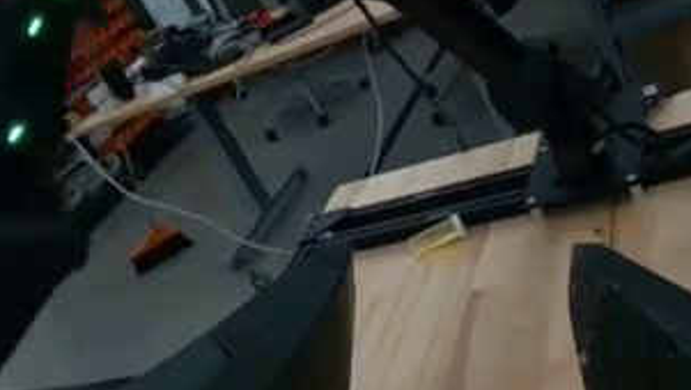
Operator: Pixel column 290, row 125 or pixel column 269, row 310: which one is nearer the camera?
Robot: Pixel column 269, row 310
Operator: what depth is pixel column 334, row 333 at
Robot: About 8.6 cm
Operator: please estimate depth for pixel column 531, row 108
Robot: About 71.9 cm
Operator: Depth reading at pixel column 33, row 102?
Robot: About 40.8 cm
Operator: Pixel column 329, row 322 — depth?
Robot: About 8.4 cm
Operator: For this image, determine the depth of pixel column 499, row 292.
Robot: About 72.2 cm
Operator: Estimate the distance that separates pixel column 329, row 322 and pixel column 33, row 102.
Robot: About 36.9 cm
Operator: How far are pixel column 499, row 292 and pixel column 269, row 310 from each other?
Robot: About 66.4 cm
